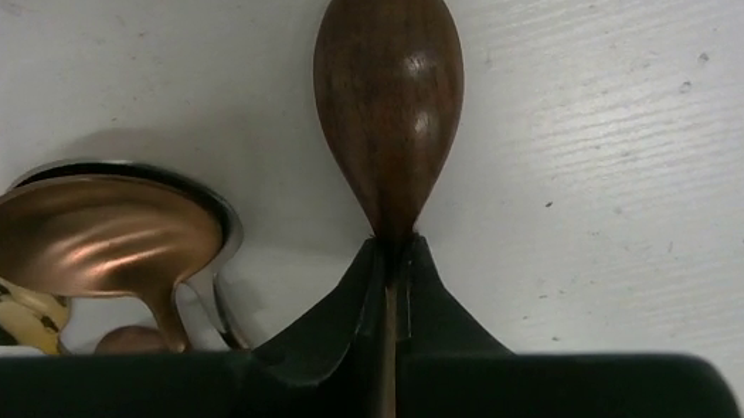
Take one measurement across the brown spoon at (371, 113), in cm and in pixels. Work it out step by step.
Actual span ≈ 3.1 cm
Edges: (319, 113), (459, 113)
Span in pixels = 459 − 319 = 140 px
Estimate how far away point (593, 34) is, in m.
0.13
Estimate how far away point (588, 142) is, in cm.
14.2
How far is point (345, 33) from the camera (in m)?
0.11
